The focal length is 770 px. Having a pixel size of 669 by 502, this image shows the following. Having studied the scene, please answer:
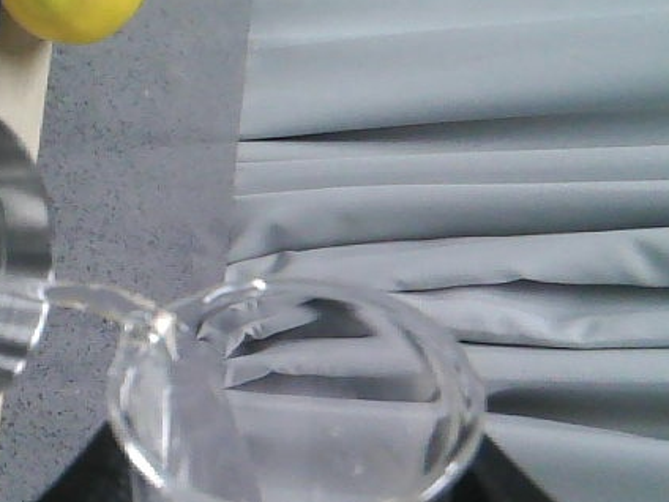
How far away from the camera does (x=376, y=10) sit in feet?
2.459

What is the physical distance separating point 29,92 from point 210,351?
274 mm

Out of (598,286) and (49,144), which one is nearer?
(49,144)

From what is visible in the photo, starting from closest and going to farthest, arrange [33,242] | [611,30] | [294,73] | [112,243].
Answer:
[33,242] < [112,243] < [611,30] < [294,73]

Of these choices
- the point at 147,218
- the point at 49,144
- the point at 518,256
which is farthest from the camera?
the point at 518,256

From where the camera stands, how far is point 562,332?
1.984 ft

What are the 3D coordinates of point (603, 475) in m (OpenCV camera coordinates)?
(0.201, 0.169, 0.590)

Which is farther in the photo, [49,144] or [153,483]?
[49,144]

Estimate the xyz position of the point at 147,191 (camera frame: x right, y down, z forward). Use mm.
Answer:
(-127, -40, 521)

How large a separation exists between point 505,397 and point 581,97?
0.266 metres

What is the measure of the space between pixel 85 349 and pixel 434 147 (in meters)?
0.380

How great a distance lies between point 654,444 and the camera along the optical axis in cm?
58.4

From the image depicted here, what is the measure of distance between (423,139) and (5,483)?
473 millimetres

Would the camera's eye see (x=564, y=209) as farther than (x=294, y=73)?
No

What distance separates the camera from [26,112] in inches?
13.72

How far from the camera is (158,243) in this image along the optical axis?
543mm

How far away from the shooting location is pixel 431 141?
711mm

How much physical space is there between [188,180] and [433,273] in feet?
0.687

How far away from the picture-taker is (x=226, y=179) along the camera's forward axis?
683mm

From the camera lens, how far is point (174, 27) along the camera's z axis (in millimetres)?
567

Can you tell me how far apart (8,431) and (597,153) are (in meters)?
0.489

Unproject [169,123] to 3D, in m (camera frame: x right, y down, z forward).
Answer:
(-0.120, -0.092, 0.559)

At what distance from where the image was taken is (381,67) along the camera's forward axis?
0.710m
